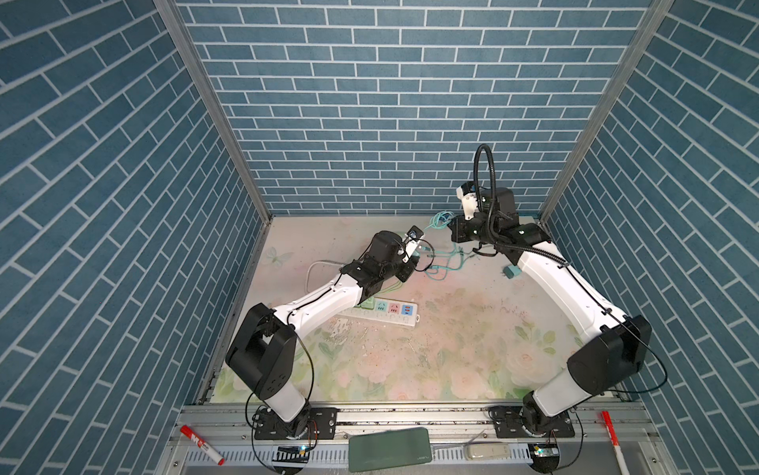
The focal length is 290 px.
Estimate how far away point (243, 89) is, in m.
0.883
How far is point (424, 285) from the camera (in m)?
1.029
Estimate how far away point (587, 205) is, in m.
1.001
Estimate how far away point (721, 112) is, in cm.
59.5
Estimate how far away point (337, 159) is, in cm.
106.9
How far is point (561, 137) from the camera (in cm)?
100.9
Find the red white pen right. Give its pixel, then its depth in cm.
(614, 438), 72.3 cm
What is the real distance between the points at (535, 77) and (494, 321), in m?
0.751
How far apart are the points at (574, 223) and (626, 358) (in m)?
0.725
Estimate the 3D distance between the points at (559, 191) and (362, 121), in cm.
81.8
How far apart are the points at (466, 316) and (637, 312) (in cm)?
45.9
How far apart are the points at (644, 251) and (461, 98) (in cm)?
66.6
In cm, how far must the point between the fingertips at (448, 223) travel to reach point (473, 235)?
13.2
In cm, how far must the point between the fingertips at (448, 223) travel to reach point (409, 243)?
15.3
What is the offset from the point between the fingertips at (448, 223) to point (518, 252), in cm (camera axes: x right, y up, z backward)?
8.5, -7.3, 25.8
